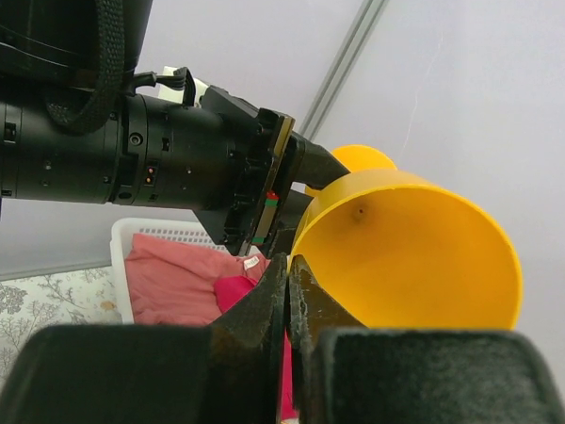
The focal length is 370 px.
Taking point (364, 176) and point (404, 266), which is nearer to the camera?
point (364, 176)

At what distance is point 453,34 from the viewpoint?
1.960 feet

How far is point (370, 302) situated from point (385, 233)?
3.6cm

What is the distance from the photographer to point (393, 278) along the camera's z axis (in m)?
0.18

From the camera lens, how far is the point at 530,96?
0.53 meters

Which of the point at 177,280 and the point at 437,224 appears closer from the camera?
the point at 437,224

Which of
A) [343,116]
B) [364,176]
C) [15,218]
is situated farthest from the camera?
[343,116]

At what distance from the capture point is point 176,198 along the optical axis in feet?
0.62

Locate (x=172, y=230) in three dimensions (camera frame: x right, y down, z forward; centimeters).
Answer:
(-20.2, 3.4, 68.4)

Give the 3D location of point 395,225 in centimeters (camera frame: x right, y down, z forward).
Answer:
(5.7, 0.7, 18.3)

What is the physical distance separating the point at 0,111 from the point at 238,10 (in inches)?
20.12

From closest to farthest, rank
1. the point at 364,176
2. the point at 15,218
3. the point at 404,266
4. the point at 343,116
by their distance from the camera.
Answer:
the point at 364,176 < the point at 404,266 < the point at 15,218 < the point at 343,116

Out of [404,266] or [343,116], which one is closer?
[404,266]

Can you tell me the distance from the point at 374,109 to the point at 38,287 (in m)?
0.66

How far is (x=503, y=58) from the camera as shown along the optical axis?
21.58 inches

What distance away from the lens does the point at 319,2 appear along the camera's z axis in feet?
2.09

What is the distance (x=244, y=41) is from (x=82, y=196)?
1.697 feet

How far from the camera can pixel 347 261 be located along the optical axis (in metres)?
0.19

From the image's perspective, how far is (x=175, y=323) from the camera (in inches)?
21.48

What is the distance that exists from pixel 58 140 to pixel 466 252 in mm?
173

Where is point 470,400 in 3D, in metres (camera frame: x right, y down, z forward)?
(0.016, 0.016, 0.030)

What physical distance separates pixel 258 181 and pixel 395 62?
1.943ft

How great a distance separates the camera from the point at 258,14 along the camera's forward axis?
59.3 cm
